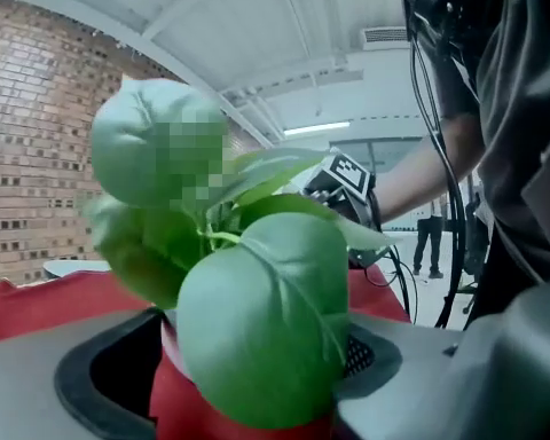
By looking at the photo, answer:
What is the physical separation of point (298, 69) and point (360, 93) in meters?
1.633

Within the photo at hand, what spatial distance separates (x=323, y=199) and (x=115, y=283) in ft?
1.411

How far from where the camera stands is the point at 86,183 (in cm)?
80.1

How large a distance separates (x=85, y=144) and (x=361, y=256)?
1690mm

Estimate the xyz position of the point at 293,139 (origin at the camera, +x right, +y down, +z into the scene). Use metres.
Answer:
(0.572, -2.230, 4.665)

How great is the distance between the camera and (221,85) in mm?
2488

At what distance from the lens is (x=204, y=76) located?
7.165 ft

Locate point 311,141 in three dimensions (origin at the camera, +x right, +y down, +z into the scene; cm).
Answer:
(102.4, -211.7, 458.6)

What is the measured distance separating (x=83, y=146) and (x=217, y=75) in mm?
2378

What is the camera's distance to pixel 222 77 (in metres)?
2.304

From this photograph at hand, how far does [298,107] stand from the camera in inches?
132.71

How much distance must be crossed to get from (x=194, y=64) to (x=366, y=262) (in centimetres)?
314.6

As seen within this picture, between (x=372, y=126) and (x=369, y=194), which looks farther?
(x=372, y=126)

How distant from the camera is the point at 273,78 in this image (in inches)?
88.71

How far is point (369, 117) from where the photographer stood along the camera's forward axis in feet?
12.538

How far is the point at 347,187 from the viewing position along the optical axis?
24.2cm

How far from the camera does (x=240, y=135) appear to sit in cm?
313.1

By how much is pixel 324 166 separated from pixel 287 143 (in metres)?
4.925

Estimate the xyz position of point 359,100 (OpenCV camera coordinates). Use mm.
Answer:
(1844, -2460, 3186)
